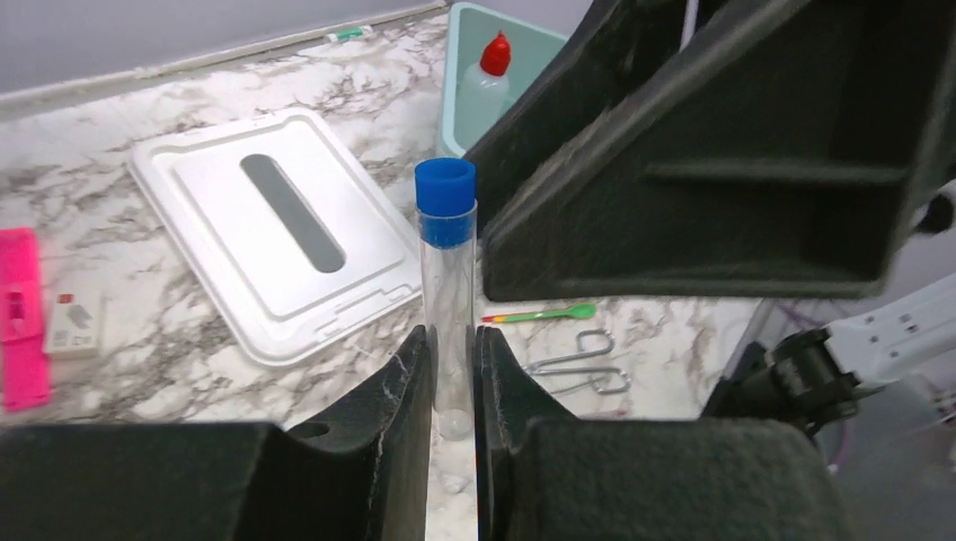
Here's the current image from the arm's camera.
How far is the white lid beyond where the jaws currently end, along the gripper axis in cm? Reply in plain English.
25.9 centimeters ahead.
Is my end effector aligned on the blue cap @ (443, 174) inside 3 centimeters? Write 1 for yes and 0 for no.
0
is the gripper right of the white lid
Write 1 for yes and 0 for no.
1
